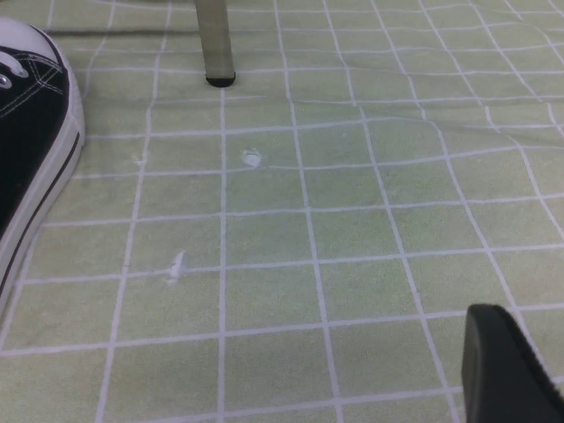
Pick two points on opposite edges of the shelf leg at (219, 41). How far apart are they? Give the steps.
True size: about 2.0 cm
Edges: (201, 44), (230, 40)
Apparent size = sqrt((230 - 201)^2 + (44 - 40)^2) = 29 px
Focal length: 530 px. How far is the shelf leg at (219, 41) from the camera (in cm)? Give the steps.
Distance from the camera = focal length * true size / apparent size = 530 * 2.0 / 29 = 36.6 cm
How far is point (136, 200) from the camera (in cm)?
30.3
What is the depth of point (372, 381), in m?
0.23
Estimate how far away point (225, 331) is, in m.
0.25
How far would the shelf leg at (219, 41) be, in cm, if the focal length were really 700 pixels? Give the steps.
Distance from the camera = focal length * true size / apparent size = 700 * 2.0 / 29 = 48.3 cm
